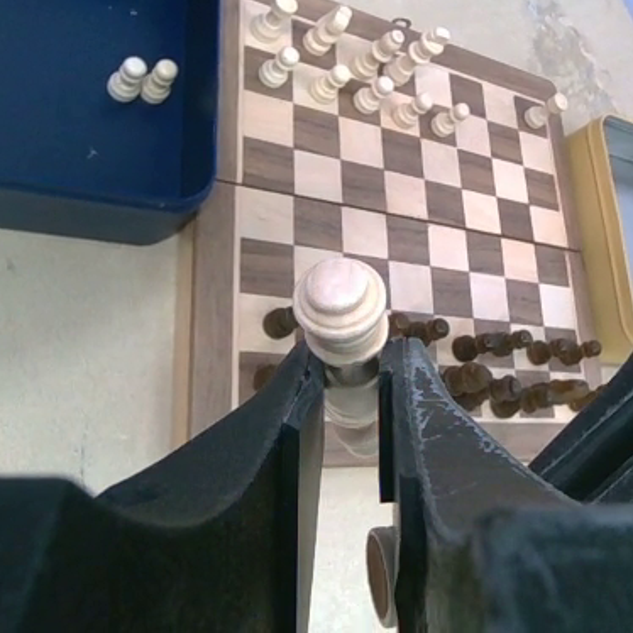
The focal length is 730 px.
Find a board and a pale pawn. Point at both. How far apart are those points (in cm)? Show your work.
Board: pixel (439, 209), depth ≈ 46.4 cm
Pale pawn: pixel (385, 48), depth ≈ 44.1 cm
Offset across the image ≈ 10.2 cm
Depth offset = 46.4 - 44.1 = 2.3 cm
Total distance = √(offset across the image² + depth offset²) = √(10.2² + 2.3²) = 10.5 cm
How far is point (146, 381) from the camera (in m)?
0.350
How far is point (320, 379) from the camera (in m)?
0.120
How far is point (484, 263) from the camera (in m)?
0.471
